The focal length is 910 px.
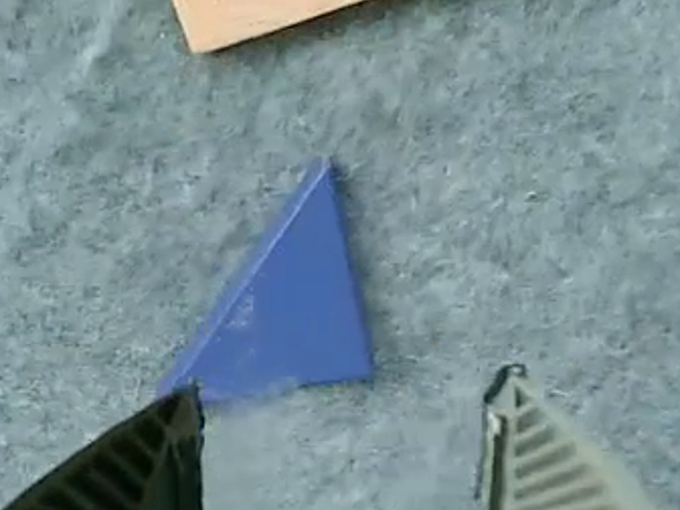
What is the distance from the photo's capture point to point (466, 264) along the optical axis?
0.190m

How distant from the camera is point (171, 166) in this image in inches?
7.01

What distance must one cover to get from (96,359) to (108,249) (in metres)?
0.026

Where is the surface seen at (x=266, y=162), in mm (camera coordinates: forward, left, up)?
(179, 14, 18)

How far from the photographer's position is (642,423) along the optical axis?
0.674 feet

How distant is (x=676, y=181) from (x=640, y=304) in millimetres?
27

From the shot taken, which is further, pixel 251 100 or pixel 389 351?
pixel 389 351

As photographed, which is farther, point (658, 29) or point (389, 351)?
point (389, 351)

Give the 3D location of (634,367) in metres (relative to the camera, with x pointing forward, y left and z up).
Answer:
(0.200, -0.062, -0.024)

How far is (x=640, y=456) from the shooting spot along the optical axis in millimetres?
208

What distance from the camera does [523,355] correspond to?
0.650 ft

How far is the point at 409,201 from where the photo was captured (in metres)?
0.184

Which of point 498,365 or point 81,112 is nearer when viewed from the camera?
point 81,112

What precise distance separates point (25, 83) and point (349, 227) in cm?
6.9

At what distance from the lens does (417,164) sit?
0.181 meters

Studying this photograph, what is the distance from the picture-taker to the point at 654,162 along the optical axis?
0.602 feet

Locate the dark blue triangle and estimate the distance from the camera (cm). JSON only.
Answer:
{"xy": [284, 310], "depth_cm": 18.7}

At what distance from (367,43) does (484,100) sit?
0.082ft
